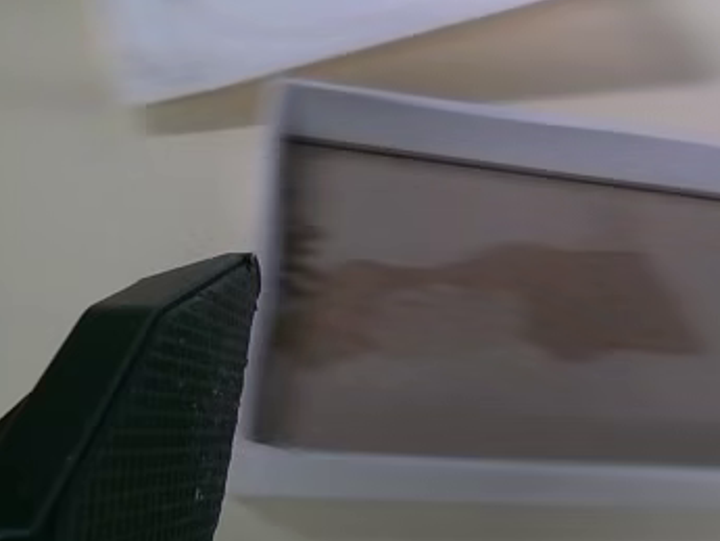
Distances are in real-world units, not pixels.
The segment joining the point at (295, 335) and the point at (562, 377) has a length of 0.06 m.
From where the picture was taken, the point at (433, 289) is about 0.20 m away.
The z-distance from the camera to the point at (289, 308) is 0.19 m.
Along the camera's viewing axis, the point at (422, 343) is 0.19 m out.
